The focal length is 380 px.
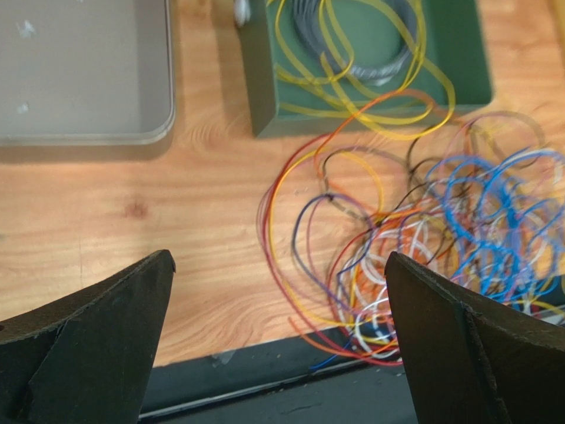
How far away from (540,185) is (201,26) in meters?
0.374

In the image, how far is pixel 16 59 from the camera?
26.6 cm

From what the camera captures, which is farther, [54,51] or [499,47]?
[499,47]

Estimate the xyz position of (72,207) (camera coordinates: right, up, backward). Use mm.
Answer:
(-150, 3, -270)

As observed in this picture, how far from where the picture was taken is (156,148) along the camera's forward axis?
0.258 meters

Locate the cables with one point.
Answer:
(447, 229)

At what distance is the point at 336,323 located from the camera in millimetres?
319

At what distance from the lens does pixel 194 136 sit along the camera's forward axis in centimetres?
30.1

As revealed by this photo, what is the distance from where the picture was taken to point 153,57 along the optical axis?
29.3 centimetres

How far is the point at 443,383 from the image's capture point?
0.317ft

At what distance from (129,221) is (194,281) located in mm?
65

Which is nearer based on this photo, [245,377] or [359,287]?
[245,377]

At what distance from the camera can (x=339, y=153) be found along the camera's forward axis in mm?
336

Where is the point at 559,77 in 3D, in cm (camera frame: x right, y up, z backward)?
(31.3, 15.2, -42.9)

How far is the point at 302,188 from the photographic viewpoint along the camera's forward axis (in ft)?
1.062

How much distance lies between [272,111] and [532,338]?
218 millimetres

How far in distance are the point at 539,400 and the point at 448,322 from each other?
0.033 meters

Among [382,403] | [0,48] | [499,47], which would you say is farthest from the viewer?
[499,47]
